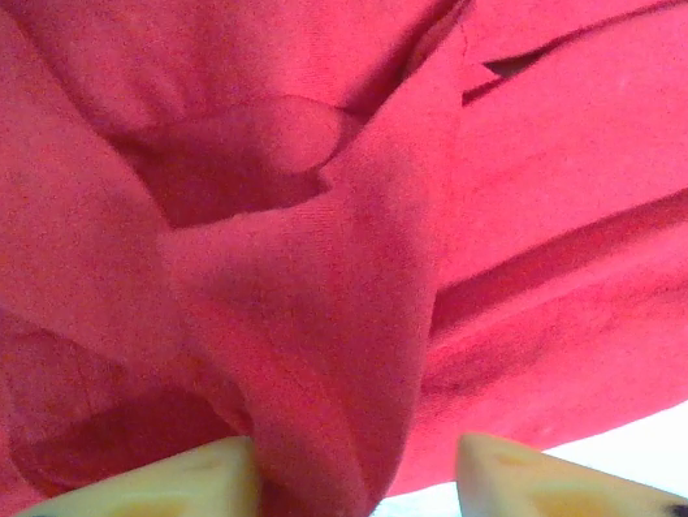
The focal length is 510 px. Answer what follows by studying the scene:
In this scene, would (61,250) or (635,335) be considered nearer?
(61,250)

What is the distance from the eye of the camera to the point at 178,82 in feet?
0.387

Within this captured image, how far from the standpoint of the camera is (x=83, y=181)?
0.115 m

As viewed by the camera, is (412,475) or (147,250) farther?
(412,475)

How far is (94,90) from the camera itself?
0.378 feet

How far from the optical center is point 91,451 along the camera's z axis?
120 mm

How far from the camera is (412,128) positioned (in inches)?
4.60

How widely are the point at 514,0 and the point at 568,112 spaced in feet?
0.104

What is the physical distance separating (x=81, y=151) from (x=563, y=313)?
0.132 metres

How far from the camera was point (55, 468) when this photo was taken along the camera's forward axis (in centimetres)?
11.9

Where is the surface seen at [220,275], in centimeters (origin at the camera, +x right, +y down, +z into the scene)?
(-2.8, 0.4, 11.4)

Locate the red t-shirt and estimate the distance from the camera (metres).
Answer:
(319,219), 0.116 metres

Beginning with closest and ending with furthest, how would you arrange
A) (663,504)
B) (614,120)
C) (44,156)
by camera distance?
(663,504) → (44,156) → (614,120)

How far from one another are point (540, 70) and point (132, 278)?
111mm

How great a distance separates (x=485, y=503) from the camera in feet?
0.244

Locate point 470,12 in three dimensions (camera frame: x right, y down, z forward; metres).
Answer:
(0.029, -0.057, 0.119)

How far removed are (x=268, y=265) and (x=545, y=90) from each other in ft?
0.270

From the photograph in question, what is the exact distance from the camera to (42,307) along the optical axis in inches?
4.52
